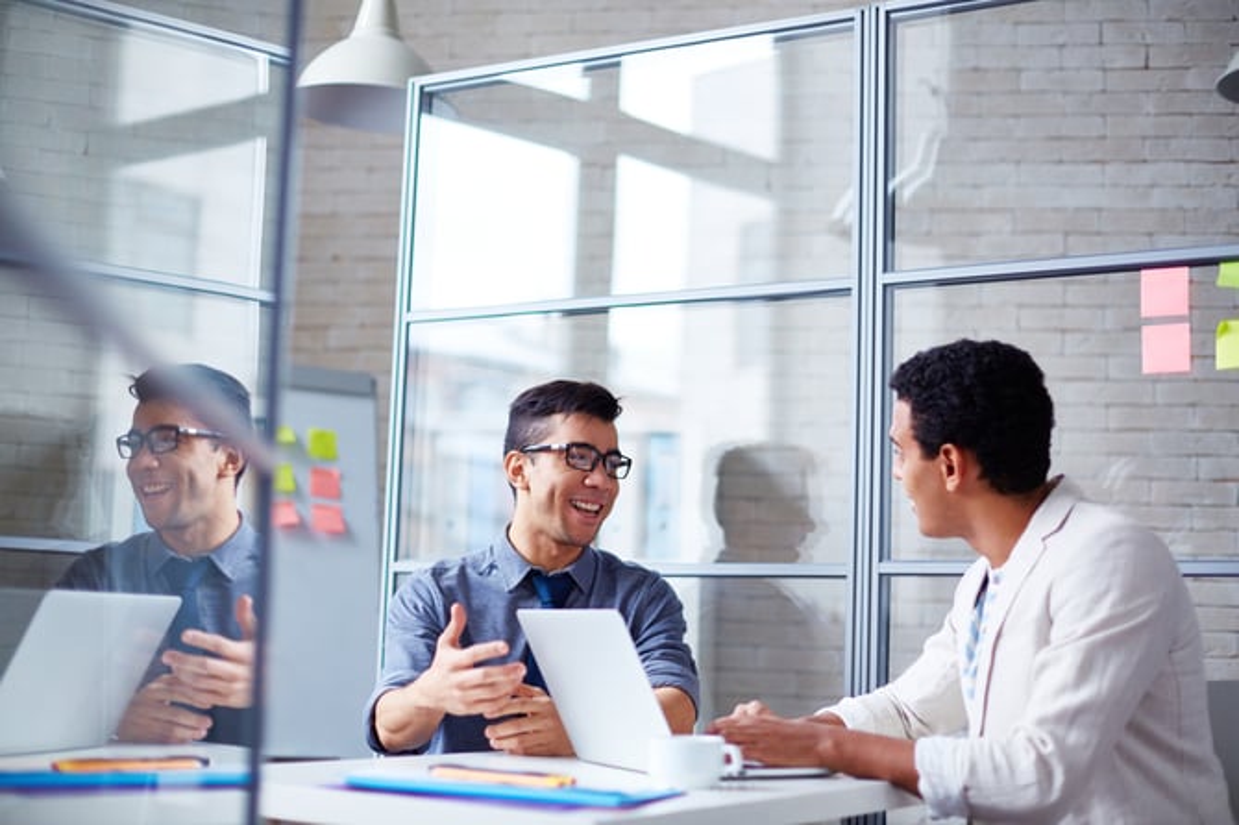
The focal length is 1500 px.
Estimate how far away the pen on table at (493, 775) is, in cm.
170.6
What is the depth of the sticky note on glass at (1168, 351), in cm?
273.4
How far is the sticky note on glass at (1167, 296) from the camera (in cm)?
270.1
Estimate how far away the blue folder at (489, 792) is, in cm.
159.1
